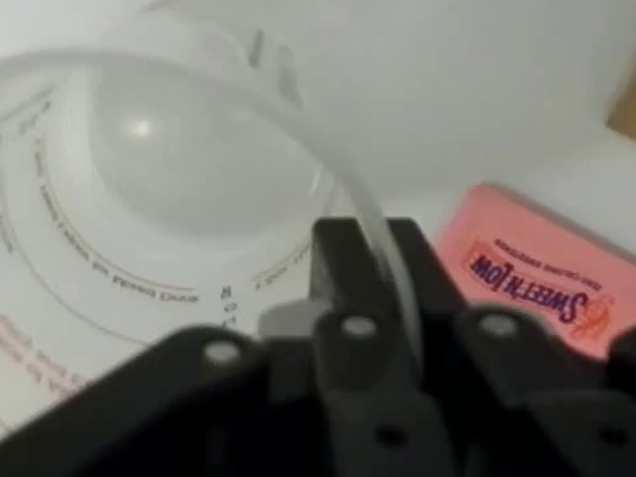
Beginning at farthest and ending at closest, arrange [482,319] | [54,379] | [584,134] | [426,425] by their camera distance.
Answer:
[584,134], [54,379], [482,319], [426,425]

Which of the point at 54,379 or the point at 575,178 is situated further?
the point at 575,178

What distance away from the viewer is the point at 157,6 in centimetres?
23.7

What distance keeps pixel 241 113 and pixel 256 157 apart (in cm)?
1.2

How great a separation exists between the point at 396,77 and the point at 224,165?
1.93 inches

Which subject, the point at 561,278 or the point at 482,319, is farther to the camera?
the point at 561,278

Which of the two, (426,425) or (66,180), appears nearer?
(426,425)

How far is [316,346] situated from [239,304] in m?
0.133

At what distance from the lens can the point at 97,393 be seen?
0.365 feet

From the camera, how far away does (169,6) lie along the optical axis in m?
0.237

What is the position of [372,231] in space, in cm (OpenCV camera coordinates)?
(0.9, -0.1, 16.7)

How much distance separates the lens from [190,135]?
9.56 inches

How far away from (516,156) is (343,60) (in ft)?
0.171

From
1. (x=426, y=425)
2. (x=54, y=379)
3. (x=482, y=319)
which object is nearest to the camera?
(x=426, y=425)

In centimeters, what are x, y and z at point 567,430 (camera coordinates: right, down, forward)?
(2.4, 1.9, 10.3)

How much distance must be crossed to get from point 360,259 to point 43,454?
0.067m

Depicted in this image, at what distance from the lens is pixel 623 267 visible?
275 millimetres

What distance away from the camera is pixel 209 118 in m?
0.242

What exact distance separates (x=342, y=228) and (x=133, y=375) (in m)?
0.059

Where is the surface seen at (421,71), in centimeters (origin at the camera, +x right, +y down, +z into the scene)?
(2.5, -4.2, 25.0)

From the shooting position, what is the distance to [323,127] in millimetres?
251

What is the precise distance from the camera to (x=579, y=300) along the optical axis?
0.278 m

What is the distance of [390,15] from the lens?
24.4 centimetres
